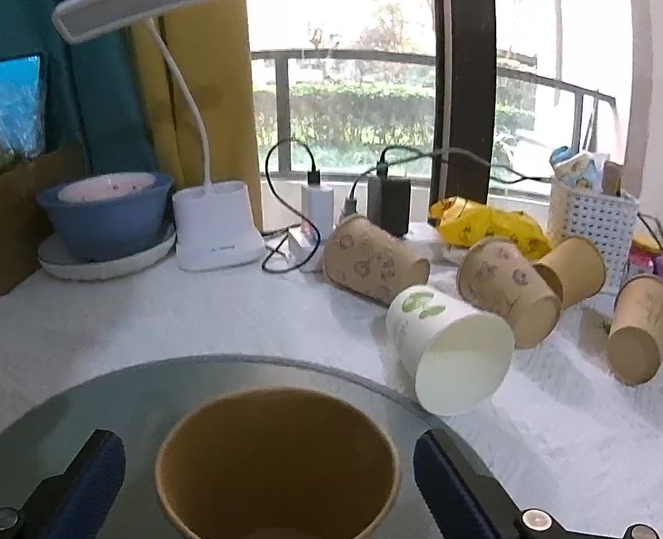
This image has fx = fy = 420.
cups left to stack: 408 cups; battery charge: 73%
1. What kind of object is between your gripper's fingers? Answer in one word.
Cup
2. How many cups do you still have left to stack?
I have 408 cups left to stack.
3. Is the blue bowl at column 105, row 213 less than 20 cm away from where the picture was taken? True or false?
false
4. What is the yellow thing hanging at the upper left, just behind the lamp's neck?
It is a yellow curtain.
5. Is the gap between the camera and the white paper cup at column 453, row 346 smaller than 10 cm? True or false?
false
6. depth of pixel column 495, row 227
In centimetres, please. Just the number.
44.3
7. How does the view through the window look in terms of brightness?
The view outside is very bright and partly washed out.
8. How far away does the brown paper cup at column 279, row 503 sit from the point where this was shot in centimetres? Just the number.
15.8
